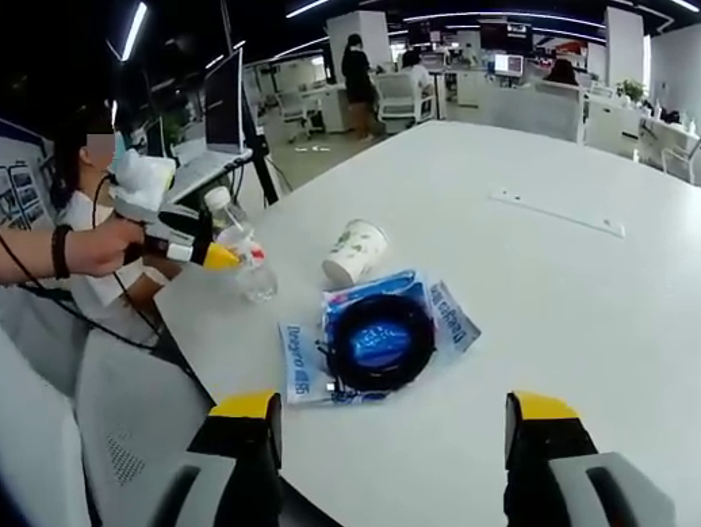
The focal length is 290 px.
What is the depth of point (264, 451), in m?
0.070
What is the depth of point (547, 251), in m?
0.396
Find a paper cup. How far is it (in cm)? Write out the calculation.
Position in the image: (362, 243)
Edge pixels: (336, 283), (374, 224)
Span in the image = sqrt((374 - 336)^2 + (283 - 224)^2) = 70 px
True span ≈ 9.6 cm
Depth = focal length * true span / span in the image = 290 * 9.6 / 70 = 39.8 cm
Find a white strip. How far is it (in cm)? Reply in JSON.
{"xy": [505, 195], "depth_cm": 53.5}
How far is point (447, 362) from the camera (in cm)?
28.3
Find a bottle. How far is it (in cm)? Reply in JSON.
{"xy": [232, 229], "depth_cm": 31.6}
